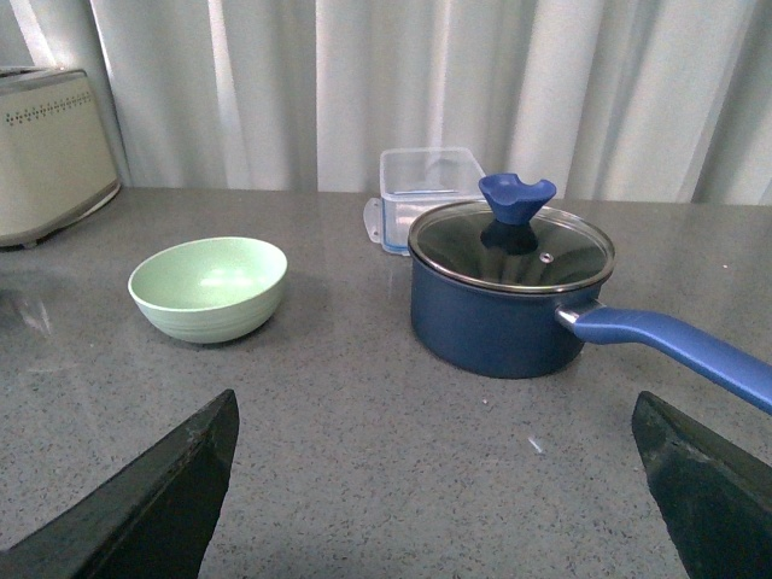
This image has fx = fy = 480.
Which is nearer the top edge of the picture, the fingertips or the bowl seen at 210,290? The bowl seen at 210,290
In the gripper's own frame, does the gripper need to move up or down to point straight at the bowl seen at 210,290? Down
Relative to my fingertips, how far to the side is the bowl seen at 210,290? 18.8 centimetres left
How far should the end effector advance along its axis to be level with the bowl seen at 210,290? Approx. 34.6 centimetres
